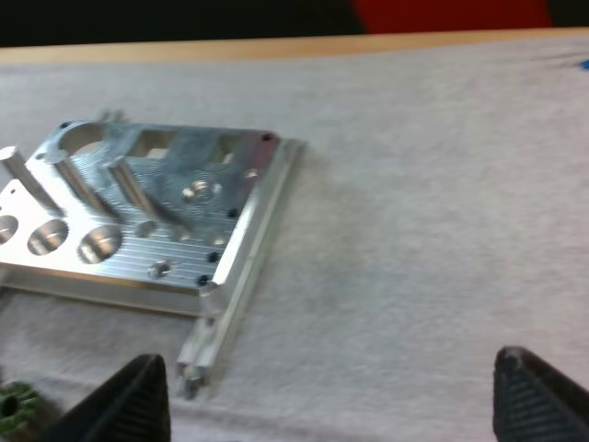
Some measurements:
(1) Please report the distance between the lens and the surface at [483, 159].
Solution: ~531 millimeters
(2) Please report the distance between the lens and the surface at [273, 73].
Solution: ~688 millimeters
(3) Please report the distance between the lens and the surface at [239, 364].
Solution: ~433 millimeters
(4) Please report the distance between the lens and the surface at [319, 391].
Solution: ~407 millimeters
